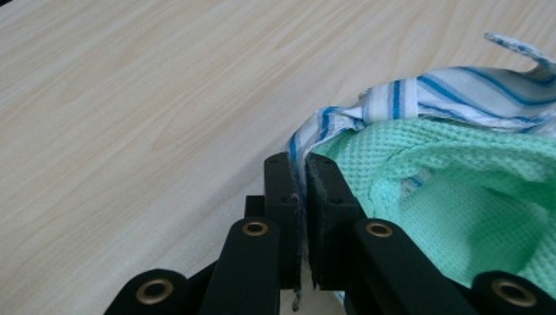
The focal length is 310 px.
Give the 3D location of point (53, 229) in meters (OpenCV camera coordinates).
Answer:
(-0.113, 0.036, 0.152)

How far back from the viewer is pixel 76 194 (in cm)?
16.0

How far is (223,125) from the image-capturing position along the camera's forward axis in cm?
17.8

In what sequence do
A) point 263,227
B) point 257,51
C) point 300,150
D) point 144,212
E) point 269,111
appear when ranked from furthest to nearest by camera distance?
1. point 257,51
2. point 269,111
3. point 144,212
4. point 300,150
5. point 263,227

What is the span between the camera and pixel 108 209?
15.7cm

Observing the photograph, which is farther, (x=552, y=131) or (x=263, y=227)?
(x=552, y=131)

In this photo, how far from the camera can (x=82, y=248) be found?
0.486ft

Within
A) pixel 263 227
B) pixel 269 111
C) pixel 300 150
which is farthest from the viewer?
pixel 269 111

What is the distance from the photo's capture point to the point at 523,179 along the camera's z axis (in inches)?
4.49

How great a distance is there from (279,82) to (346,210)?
0.429 ft

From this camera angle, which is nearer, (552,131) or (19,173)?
(552,131)

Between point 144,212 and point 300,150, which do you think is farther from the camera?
point 144,212

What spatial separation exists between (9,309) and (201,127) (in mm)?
123

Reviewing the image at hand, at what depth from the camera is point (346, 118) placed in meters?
0.119

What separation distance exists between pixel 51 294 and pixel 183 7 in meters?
0.193

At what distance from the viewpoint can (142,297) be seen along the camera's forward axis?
0.182ft

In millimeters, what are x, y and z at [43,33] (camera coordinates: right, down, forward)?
(-164, -87, 214)

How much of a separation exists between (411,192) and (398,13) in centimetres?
13.7

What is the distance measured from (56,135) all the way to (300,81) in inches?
5.79

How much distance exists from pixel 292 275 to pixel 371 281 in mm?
21

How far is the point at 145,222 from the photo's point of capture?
0.153 metres

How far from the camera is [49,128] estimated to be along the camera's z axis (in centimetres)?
17.9

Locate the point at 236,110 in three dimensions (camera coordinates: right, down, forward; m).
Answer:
(-0.024, -0.028, 0.182)
